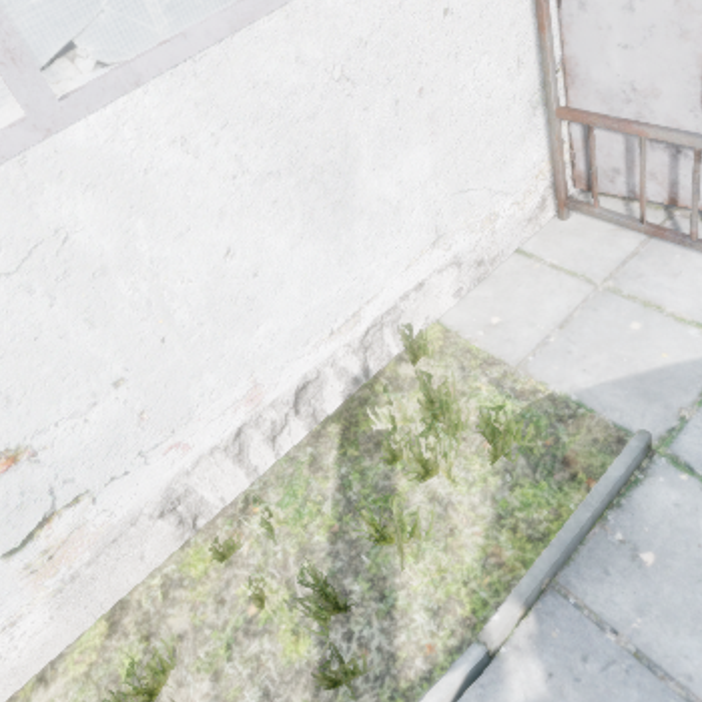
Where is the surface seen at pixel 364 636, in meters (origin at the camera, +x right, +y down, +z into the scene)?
(0.06, 1.48, 3.74)

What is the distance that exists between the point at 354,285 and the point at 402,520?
150cm

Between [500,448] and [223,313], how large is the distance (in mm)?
1867

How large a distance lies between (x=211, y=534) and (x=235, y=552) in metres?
0.24

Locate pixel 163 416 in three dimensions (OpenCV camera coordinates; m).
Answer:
(-1.10, 0.35, 3.83)

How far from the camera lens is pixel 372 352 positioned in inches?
188

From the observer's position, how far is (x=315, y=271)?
4.07 m

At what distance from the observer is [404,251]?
4.51 meters

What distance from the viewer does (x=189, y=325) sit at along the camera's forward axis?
12.0ft

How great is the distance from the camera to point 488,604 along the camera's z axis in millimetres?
3667

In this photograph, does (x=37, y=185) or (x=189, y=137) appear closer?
(x=37, y=185)

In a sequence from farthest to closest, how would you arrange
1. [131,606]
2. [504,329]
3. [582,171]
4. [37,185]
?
[582,171] → [504,329] → [131,606] → [37,185]

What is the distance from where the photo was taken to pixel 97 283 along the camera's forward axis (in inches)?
125

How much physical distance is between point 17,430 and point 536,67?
4133mm

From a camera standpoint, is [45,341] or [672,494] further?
[672,494]

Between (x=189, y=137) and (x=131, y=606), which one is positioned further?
(x=131, y=606)

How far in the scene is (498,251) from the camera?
523 cm

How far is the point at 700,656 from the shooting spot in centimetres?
327

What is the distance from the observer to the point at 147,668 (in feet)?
12.2

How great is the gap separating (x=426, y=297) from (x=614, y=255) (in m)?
1.53

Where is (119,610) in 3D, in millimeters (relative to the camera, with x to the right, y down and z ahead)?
(-1444, 1564, 4240)

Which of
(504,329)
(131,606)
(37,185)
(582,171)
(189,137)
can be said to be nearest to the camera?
(37,185)

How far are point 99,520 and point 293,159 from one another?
2.38 meters
